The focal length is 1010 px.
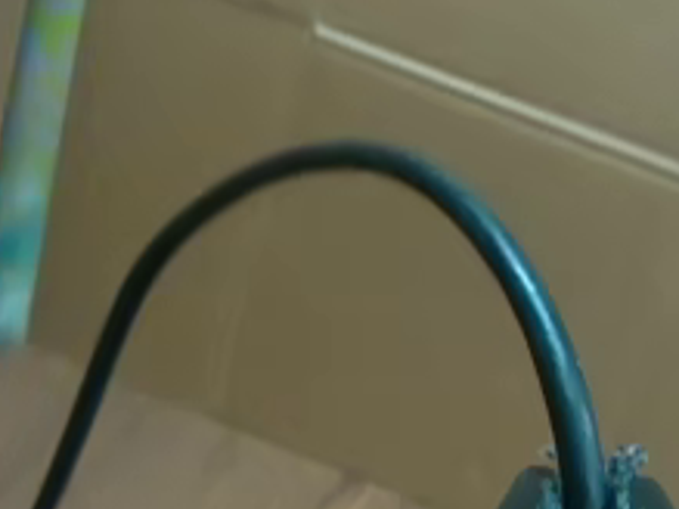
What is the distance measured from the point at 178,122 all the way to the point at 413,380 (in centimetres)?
33.6

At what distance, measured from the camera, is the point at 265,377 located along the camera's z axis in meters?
1.092

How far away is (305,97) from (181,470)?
385mm

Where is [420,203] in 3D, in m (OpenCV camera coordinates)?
(0.076, -0.048, 0.952)

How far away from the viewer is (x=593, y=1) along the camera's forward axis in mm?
824

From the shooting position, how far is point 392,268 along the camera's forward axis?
3.244 ft

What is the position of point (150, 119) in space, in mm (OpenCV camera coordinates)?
(-173, -131, 1029)

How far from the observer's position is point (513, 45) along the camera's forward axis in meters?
0.864

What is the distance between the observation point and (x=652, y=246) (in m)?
0.887

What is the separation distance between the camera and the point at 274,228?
102.0cm

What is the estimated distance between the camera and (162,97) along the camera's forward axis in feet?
3.327

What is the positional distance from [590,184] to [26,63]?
54.0cm

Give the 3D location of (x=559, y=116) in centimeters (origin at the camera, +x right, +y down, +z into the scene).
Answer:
(19.2, -12.1, 87.3)

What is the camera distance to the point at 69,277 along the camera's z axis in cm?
114.0

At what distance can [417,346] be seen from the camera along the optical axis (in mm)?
1012

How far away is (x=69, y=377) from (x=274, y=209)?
301 mm

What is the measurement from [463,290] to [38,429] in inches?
16.74
